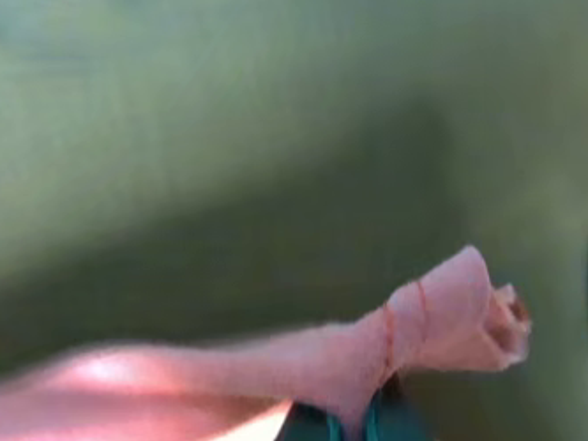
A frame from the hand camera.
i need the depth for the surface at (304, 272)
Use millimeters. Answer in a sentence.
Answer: The scene depth at the surface at (304, 272) is 371 mm.
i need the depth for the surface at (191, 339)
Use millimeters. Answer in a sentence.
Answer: From where the picture was taken, the surface at (191, 339) is about 376 mm away.
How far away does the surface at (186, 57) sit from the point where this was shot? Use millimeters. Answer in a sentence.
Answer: The surface at (186, 57) lies at roughly 414 mm from the camera.
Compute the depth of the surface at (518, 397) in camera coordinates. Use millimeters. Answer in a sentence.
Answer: The surface at (518, 397) is at a depth of 334 mm.
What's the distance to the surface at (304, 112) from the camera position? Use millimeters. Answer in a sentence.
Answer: The surface at (304, 112) appears at a camera distance of 391 mm.
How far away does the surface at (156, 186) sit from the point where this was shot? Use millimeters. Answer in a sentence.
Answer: Relative to the camera, the surface at (156, 186) sits at a depth of 399 mm.
